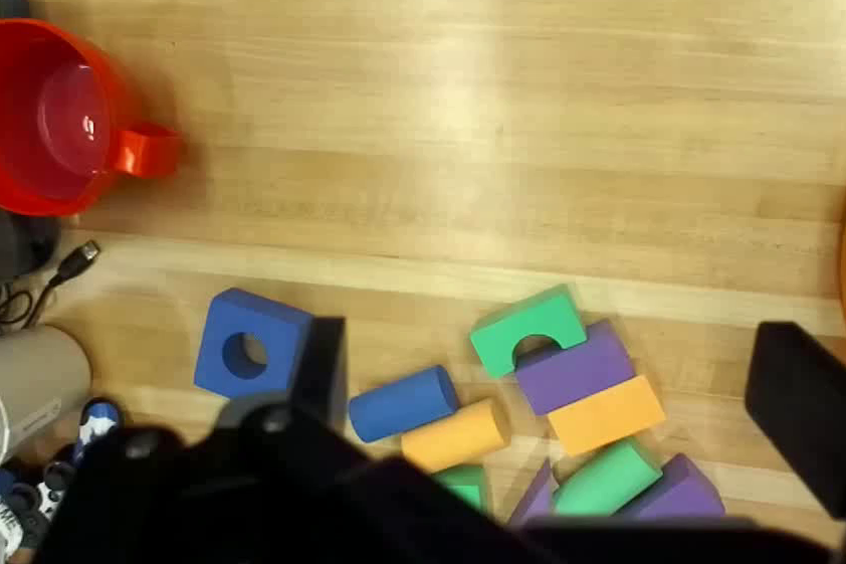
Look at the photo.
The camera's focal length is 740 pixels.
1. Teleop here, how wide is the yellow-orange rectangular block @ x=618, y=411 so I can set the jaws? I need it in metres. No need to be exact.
0.03 metres.
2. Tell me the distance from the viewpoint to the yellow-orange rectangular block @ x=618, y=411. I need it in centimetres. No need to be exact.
52 centimetres.
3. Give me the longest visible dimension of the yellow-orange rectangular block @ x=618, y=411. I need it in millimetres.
74 millimetres.
